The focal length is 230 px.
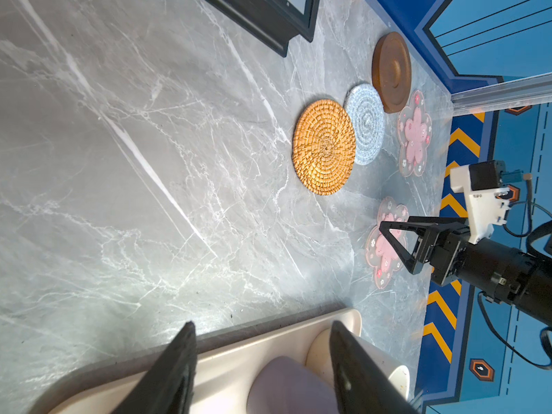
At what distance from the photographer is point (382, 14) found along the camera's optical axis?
364 millimetres

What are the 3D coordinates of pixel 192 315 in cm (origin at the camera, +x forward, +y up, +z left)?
(20.5, -9.0, 7.5)

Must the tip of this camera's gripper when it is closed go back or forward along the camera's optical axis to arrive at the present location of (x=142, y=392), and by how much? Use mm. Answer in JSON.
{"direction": "back", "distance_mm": 34}

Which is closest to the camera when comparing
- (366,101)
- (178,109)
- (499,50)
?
(178,109)

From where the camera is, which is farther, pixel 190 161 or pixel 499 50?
pixel 499 50

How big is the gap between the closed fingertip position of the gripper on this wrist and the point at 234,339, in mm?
166

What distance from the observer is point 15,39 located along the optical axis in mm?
119

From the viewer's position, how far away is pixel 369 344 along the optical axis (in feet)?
0.975

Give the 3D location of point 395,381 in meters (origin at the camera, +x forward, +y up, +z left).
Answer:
(0.285, -0.192, -0.141)

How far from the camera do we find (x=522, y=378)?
1.774 feet

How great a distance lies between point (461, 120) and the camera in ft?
2.113

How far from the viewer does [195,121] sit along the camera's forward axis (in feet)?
0.618

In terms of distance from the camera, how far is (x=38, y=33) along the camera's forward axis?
12.5 cm

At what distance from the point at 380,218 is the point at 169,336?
1.161 ft

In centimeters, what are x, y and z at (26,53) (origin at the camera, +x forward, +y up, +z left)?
(12.2, 8.2, 14.2)

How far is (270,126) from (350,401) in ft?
0.700

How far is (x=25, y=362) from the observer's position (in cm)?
13.7

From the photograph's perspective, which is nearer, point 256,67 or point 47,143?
point 47,143

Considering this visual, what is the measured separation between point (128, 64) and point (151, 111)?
3.1 centimetres

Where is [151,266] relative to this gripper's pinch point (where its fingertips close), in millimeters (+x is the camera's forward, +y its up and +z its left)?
(83, 6, 93)

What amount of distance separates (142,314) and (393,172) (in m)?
0.420

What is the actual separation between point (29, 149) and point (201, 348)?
192mm

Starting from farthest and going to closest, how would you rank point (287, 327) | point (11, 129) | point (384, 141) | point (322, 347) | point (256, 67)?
point (384, 141)
point (322, 347)
point (287, 327)
point (256, 67)
point (11, 129)

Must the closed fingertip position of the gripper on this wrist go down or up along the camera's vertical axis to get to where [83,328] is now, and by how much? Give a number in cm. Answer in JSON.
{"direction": "down", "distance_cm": 2.9}

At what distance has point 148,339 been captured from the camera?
0.599 ft

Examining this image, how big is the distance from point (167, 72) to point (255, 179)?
112 millimetres

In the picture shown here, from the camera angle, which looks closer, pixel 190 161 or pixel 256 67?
pixel 190 161
